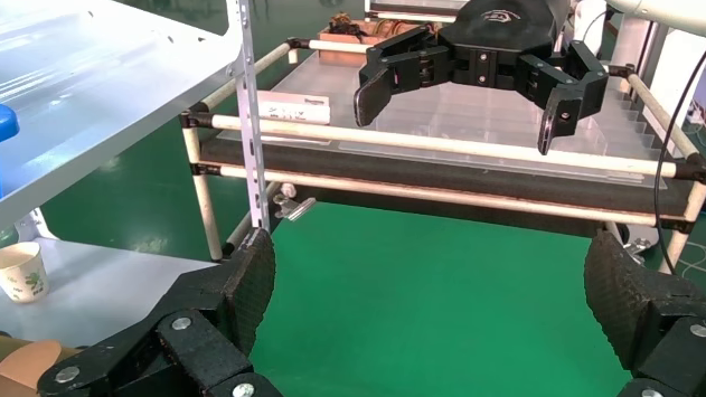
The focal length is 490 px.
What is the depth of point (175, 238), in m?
2.133
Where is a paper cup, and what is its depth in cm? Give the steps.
Pixel: (15, 266)
Opposite edges: (9, 246), (23, 303)
Size in the image = √((23 − 9)² + (303 − 246)²) = 59 px
Actual size ≈ 9.5 cm
Distance from the camera = focal length × actual size ÷ size in the image = 490 × 9.5 ÷ 59 = 78.9 cm
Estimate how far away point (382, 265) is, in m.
0.712
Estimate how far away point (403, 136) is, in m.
0.959
